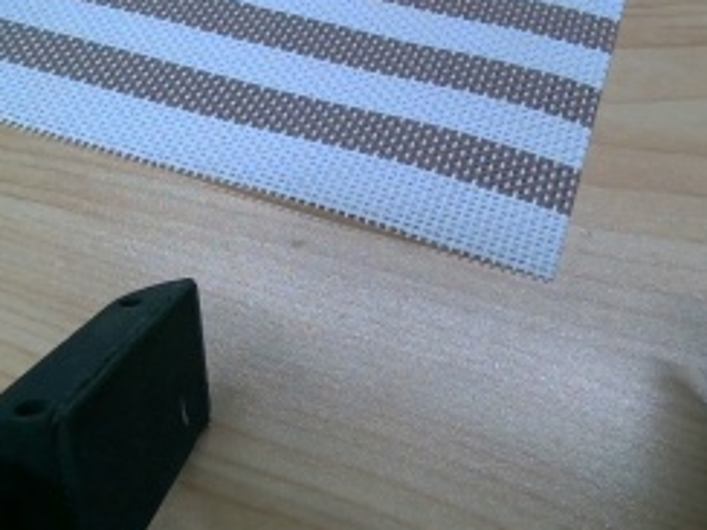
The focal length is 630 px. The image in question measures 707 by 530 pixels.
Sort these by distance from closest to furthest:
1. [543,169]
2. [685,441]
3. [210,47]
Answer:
[685,441], [543,169], [210,47]

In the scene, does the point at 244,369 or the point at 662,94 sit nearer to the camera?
the point at 244,369

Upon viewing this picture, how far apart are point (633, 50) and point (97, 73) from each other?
0.386 ft

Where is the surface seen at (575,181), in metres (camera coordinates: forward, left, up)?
(0.119, -0.043, 0.016)

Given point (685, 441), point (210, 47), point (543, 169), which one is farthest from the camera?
point (210, 47)

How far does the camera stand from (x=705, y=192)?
117 mm

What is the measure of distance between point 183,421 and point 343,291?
39 mm

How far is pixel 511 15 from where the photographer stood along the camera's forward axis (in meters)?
0.143

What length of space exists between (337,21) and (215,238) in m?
0.061

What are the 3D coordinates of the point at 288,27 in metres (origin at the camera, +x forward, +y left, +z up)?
(0.145, 0.014, 0.054)

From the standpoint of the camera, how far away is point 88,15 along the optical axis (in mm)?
151

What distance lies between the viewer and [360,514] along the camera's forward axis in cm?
9.3

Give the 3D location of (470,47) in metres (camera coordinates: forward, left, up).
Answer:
(0.138, -0.026, 0.048)

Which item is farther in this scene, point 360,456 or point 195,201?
point 195,201

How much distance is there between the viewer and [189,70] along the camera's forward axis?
0.140 metres

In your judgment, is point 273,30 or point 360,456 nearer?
point 360,456

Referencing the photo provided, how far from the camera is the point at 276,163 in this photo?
0.414 ft

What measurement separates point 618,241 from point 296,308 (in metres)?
0.060

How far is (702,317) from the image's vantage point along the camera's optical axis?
4.11 inches

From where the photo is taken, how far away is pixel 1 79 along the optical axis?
14.2cm

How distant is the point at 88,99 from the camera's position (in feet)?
0.452

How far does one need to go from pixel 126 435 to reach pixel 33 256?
0.212 feet

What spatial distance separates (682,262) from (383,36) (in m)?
0.080
